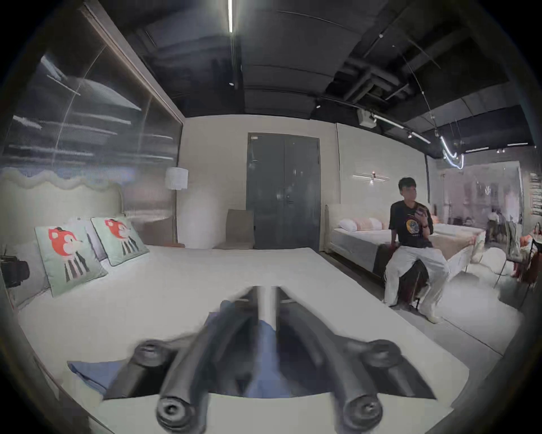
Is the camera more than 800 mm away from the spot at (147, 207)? yes
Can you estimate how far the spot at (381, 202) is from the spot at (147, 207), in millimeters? approximately 4538 mm
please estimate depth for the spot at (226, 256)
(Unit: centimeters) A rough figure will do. approximately 117 cm
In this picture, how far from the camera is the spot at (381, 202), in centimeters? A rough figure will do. approximately 320 cm
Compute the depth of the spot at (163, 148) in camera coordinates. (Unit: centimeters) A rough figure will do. approximately 210 cm
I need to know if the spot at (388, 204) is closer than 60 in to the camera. no
